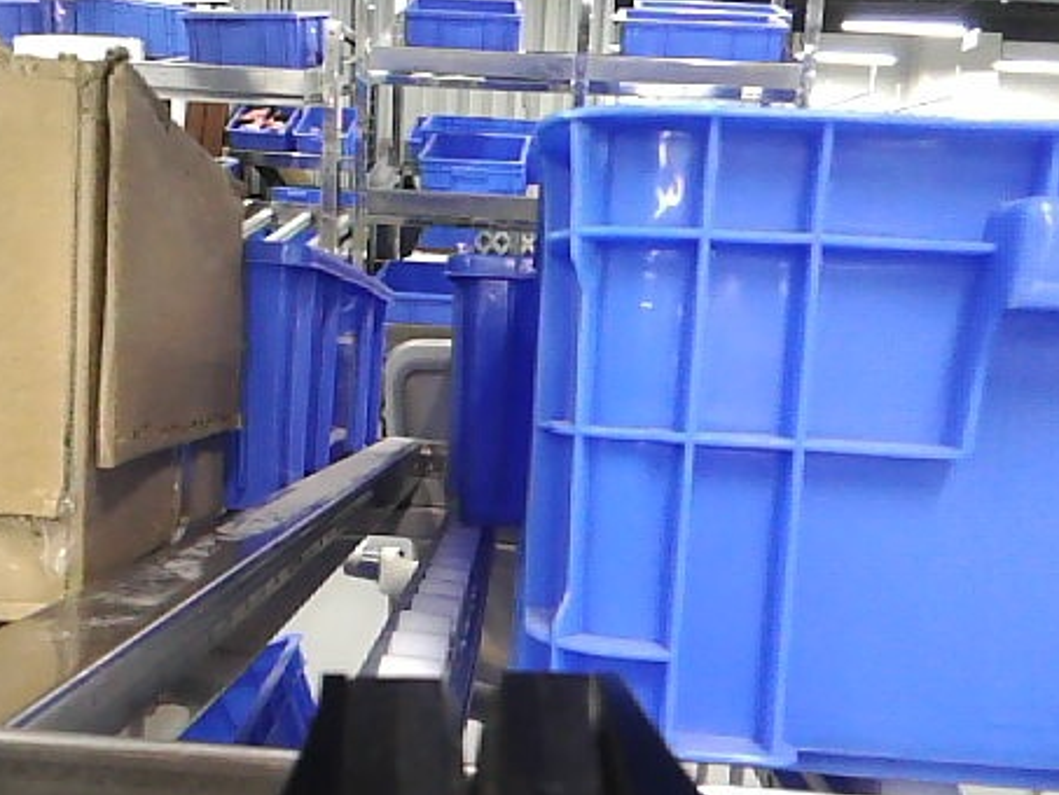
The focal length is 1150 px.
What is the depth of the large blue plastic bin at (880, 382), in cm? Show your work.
Actual span ~ 17.6 cm
Edge pixels: (864, 775), (891, 117)
Span in the image = sqrt((891 - 864)**2 + (775 - 117)**2) = 659 px
Depth = focal length * actual span / span in the image = 1150 * 17.6 / 659 = 30.7 cm
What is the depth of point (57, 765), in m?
0.239
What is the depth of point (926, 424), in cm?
30.4
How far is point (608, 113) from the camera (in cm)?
29.4
